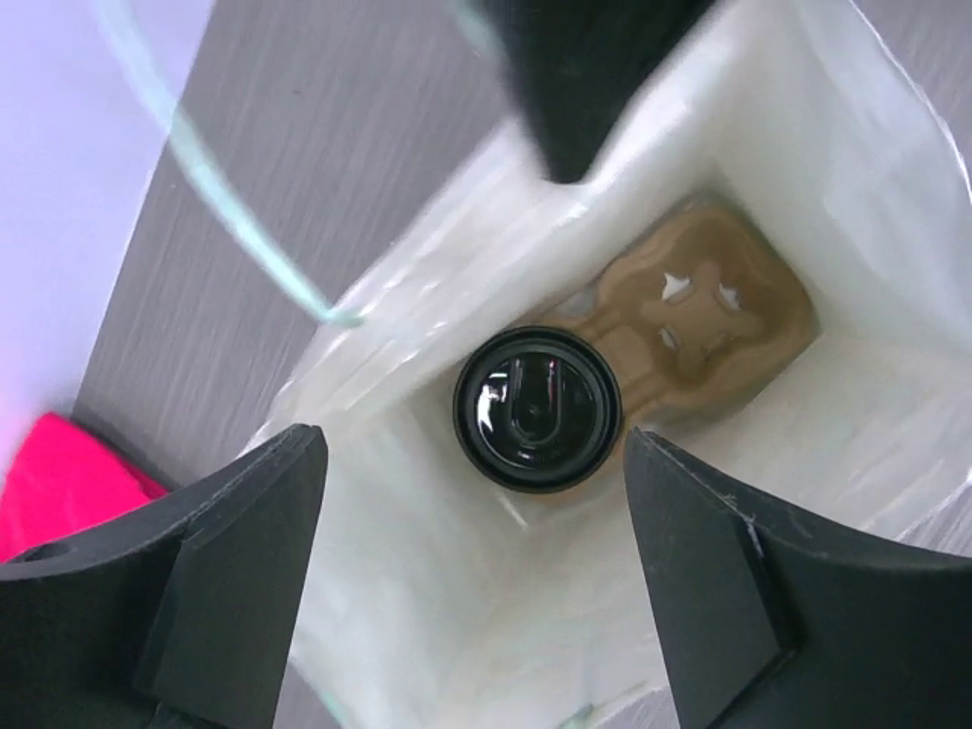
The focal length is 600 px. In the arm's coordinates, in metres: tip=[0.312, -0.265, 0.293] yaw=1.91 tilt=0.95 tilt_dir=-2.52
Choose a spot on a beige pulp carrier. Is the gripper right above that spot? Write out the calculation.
Beige pulp carrier: at (714, 306)
Spot straight below the gripper: (601, 408)
Offset right in the picture ≈ 0.056 m
Offset up in the picture ≈ 0.056 m
Picture right, in the arm's axes = (cos(yaw), sin(yaw)) = (cos(1.91), sin(1.91)) = (-0.333, 0.943)
Picture up, in the arm's axes = (-sin(yaw), cos(yaw)) = (-0.943, -0.333)
Move = offset right * picture right + offset up * picture up = 0.056 * (-0.333, 0.943) + 0.056 * (-0.943, -0.333) = (-0.071, 0.034) m
New position = tip + move = (0.312, -0.265) + (-0.071, 0.034) = (0.241, -0.231) m
Distance to move = sqrt((-0.071)^2 + 0.034^2) = 0.079 m
Lined up (within 0.02 m)? 0.079 >= 0.02, so no
